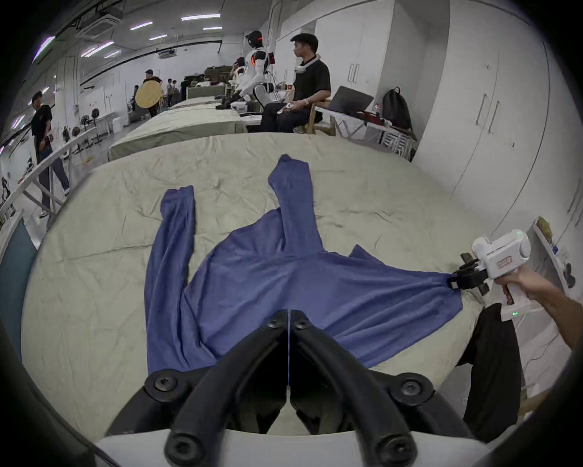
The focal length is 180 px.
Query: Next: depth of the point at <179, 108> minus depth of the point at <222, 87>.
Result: about -64 inches
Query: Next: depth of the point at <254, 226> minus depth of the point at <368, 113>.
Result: about -25 inches
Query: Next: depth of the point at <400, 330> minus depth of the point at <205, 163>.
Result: about -13 inches
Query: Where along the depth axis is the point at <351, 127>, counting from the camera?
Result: about 55 inches
